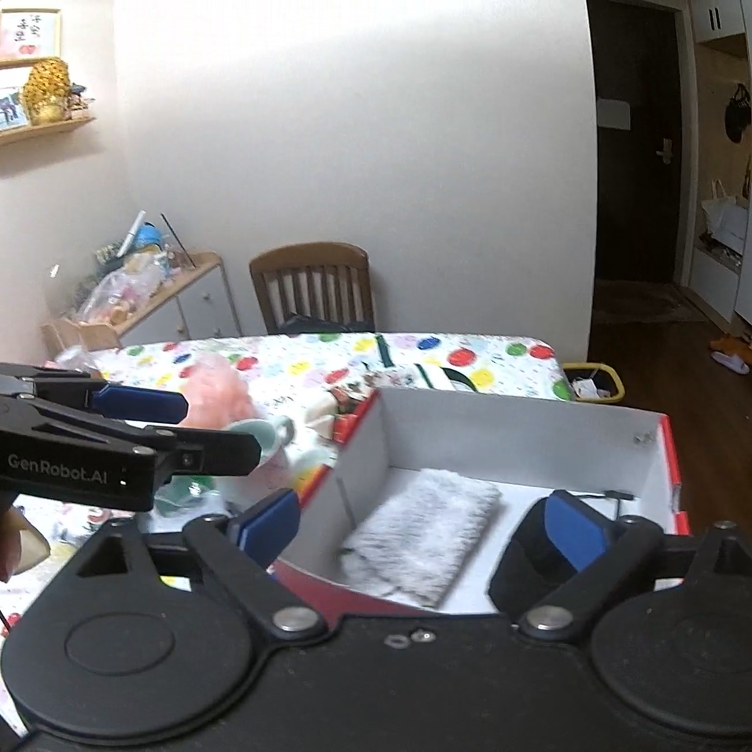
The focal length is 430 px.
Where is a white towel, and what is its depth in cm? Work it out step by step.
Location: (416, 539)
Opposite edges: (376, 508), (463, 560)
Apparent size = √((463 - 376)² + (560 - 508)²) = 101 px
True size ≈ 8.6 cm
Distance = focal length × true size / apparent size = 430 × 8.6 / 101 = 36.6 cm
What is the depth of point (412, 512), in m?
0.365
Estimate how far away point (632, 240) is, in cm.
253.8
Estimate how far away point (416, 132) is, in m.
1.078
